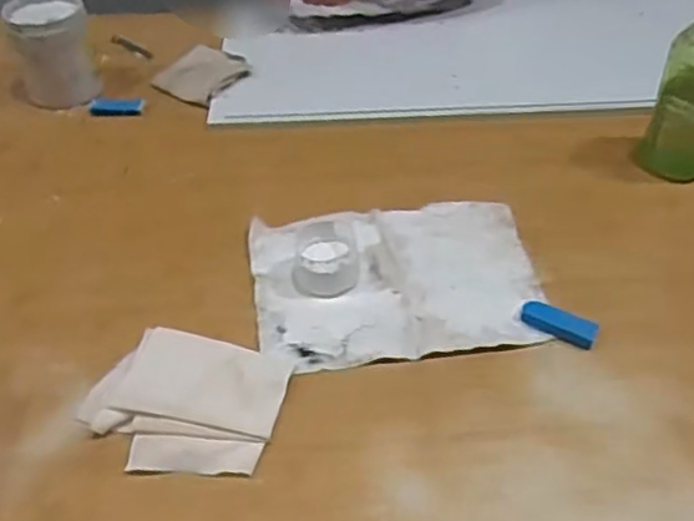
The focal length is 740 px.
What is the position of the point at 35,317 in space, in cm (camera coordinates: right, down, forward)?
(-29.8, 5.4, 71.4)

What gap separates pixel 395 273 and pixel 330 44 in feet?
1.544

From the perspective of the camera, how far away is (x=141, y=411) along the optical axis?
1.992ft

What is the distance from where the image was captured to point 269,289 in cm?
72.5

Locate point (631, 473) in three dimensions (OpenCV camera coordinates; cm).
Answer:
(21.8, 16.3, 56.4)

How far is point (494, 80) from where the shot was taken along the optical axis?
101.1cm

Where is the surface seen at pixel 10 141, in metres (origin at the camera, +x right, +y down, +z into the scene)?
(-0.425, -0.150, 0.944)

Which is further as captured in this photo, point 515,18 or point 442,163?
point 515,18

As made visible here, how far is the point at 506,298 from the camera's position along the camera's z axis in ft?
2.296

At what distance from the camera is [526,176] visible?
0.839 metres

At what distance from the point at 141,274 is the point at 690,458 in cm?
52.7

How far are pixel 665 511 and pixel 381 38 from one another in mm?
776

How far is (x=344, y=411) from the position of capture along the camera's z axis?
61.0cm

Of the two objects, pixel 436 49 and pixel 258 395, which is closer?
pixel 258 395

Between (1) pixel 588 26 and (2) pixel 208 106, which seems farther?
(1) pixel 588 26

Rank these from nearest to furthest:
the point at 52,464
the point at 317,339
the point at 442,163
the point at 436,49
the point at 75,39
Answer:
the point at 52,464 < the point at 317,339 < the point at 442,163 < the point at 75,39 < the point at 436,49

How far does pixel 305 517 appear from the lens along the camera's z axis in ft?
1.796

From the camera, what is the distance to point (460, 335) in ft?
2.197

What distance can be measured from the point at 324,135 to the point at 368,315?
29.7cm

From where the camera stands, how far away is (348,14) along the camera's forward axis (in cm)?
117.0

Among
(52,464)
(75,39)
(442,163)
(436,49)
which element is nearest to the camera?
(52,464)

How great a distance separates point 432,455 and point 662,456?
0.179m

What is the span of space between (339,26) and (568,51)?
348 mm
